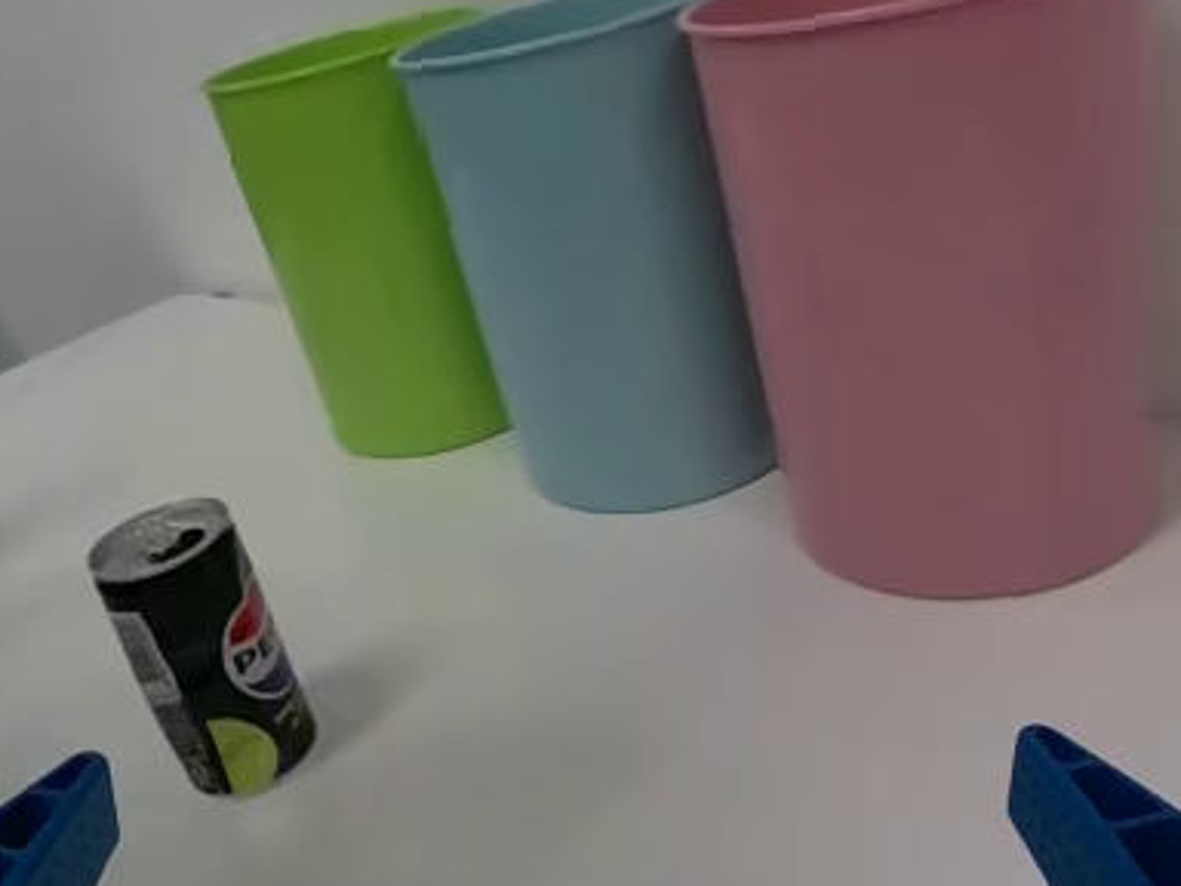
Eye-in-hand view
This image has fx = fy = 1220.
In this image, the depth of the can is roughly 43.0cm.
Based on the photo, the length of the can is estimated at 11.3cm.
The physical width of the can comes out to 5.2cm.
